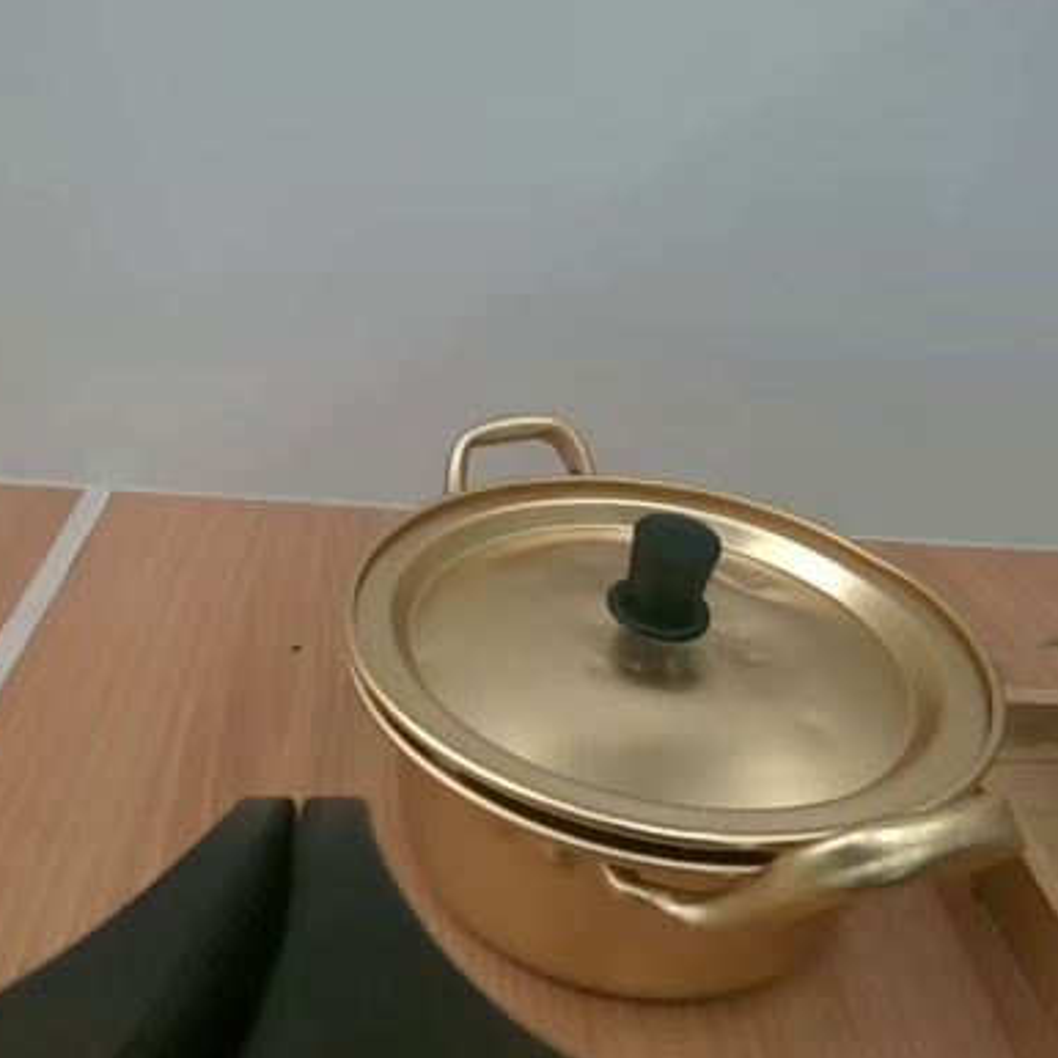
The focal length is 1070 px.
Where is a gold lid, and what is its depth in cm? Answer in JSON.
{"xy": [834, 702], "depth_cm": 26.4}
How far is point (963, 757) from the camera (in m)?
0.246
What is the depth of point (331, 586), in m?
0.436
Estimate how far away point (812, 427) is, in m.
0.469
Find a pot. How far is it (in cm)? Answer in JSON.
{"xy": [682, 724], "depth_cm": 25.1}
